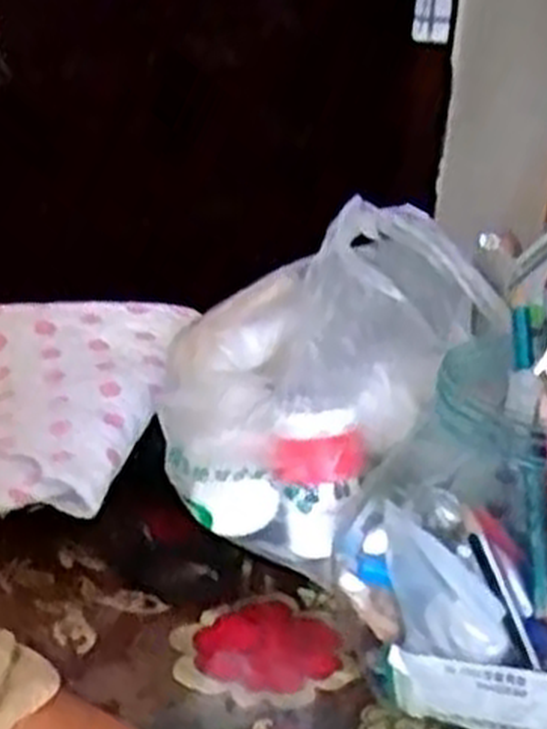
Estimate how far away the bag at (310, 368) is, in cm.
50.5
